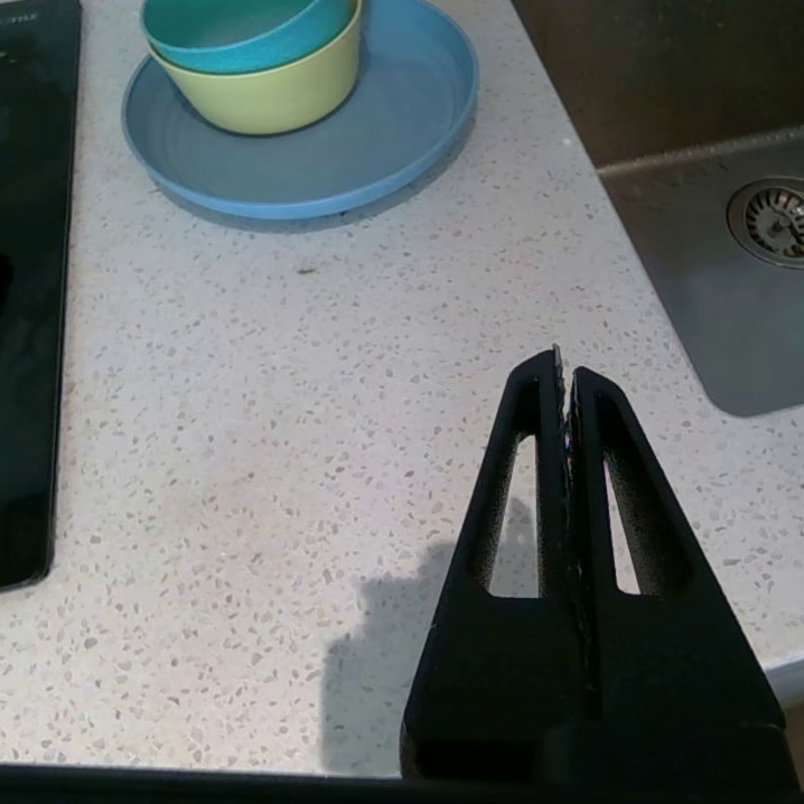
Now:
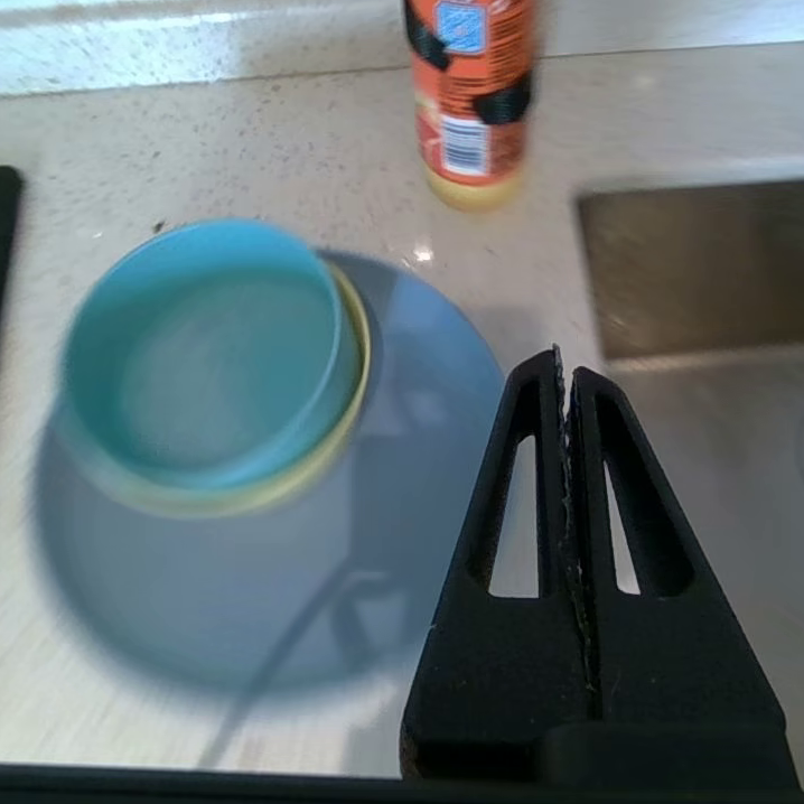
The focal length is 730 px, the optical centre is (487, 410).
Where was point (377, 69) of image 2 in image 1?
out of view
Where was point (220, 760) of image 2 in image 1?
[279, 256]
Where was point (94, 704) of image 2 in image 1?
[181, 235]
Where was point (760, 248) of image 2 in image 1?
[651, 35]
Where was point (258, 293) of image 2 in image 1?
out of view
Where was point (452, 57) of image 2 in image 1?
out of view
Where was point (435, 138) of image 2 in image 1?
out of view
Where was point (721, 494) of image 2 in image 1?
[664, 255]
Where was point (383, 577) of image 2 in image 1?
[385, 136]
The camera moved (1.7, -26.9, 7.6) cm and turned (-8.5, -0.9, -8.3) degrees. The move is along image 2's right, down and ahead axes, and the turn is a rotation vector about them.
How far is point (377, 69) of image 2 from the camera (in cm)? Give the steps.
Match in image 1: out of view, so can't triangulate
Depth: about 40.9 cm
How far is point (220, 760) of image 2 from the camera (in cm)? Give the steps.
Match in image 1: (279, 256)
Lens distortion: small
Corrected for the turn = (279, 256) rotated by (8.5, 0.9, 8.3) degrees = (315, 110)
Disparity in y = 110 - 760 = -650 px
Pixels from centre = 110 - 410 = -300 px
Depth = (focal length * move down - pixels from centre * move ahead) / disparity = (730 * (-26.9) - (-300) * 7.6) / (-650) = (-19637 - (-2280)) / (-650) = -17357 / (-650) = 26.7 cm
